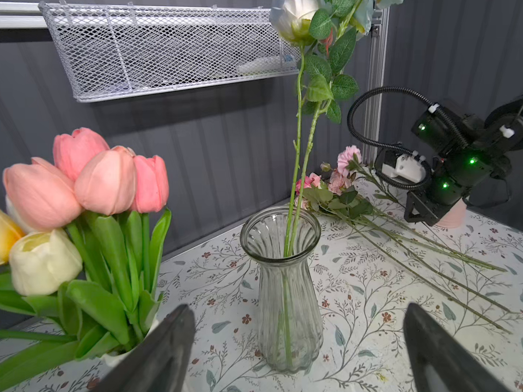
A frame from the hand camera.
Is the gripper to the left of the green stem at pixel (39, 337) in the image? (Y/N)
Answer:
N.
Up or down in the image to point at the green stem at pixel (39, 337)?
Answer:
down
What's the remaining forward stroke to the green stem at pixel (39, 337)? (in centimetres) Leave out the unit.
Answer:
4.4
